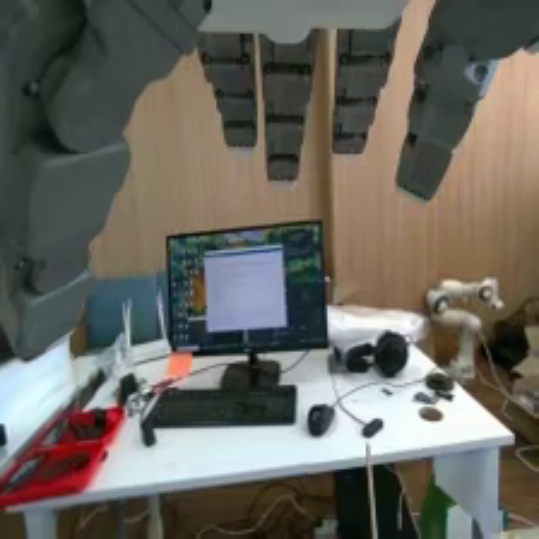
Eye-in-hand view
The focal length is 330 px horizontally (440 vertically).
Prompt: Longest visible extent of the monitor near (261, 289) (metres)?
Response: I'd guess 0.532 metres.

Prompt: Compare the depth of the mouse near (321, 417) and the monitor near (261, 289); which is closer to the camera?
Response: The mouse is in front.

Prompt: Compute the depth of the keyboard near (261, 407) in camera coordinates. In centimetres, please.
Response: Somewhere near 96.4 centimetres.

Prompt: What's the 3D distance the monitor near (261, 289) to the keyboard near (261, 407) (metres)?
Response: Roughly 0.297 metres in a straight line.

